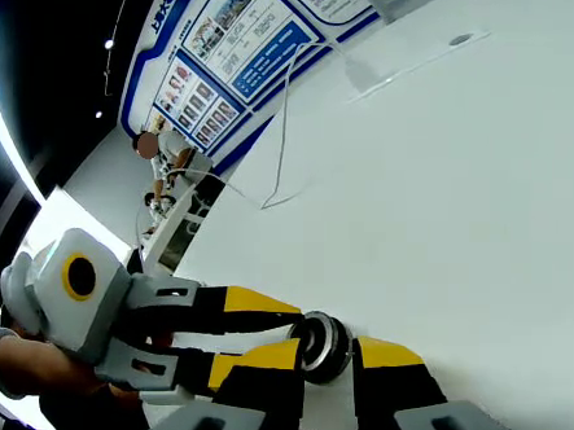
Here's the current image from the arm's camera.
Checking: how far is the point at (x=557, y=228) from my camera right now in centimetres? About 8.2 cm.
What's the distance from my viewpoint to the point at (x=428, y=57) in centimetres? About 31.7 cm.
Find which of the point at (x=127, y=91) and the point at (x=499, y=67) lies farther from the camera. The point at (x=127, y=91).
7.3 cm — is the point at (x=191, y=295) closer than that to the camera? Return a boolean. False
